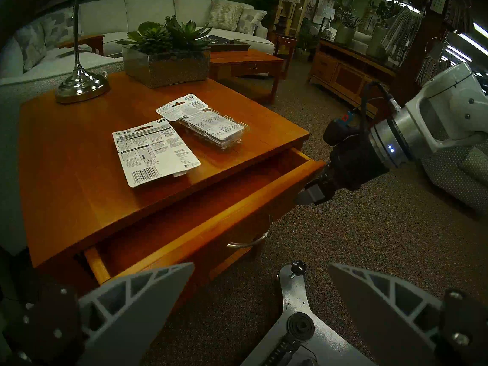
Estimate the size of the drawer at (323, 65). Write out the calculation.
Physical size ≈ 33.6 cm
Endpoints: (319, 78), (327, 56)
Size in pixels = √((327 - 319)² + (78 - 56)²) = 23 px
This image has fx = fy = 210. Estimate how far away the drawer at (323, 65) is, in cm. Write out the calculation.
Distance = focal length · physical size / size in pixels = 210 · 33.6 / 23 = 306.8 cm
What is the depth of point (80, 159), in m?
0.288
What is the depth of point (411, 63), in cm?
151.6
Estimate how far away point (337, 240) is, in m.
1.109
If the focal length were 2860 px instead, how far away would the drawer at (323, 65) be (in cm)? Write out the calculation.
Distance = focal length · physical size / size in pixels = 2860 · 33.6 / 23 = 4178.1 cm
